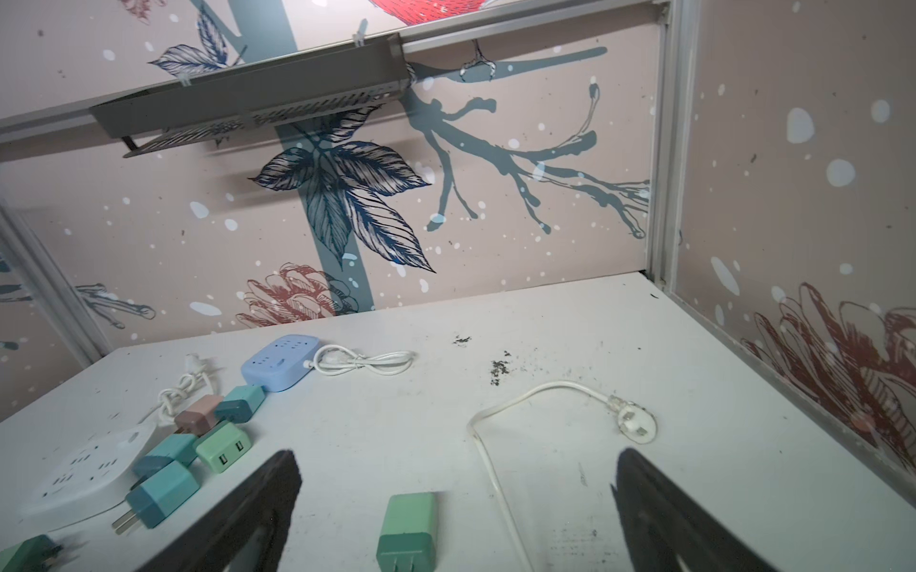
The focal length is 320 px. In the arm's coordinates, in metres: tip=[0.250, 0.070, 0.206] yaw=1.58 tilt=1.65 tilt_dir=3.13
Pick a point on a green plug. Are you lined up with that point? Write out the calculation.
Green plug: pixel (406, 532)
Where the gripper would land, going straight down: below the image
Error right in the image ≈ -0.066 m
Error up in the image ≈ 0.093 m
Image right, in the arm's axes = (cos(yaw), sin(yaw)) = (cos(1.58), sin(1.58)) = (-0.009, 1.000)
Image up, in the arm's axes = (-sin(yaw), cos(yaw)) = (-1.000, -0.009)
Move = error right × image right + error up × image up = -0.066 × (-0.009, 1.000) + 0.093 × (-1.000, -0.009) = (-0.092, -0.067) m
Goal = tip + move = (0.250, 0.070) + (-0.092, -0.067) = (0.158, 0.003) m
Distance to move = √((-0.092)² + (-0.067)²) = 0.114 m
Lined up (within 0.02 m)? 0.114 ≥ 0.02, so no
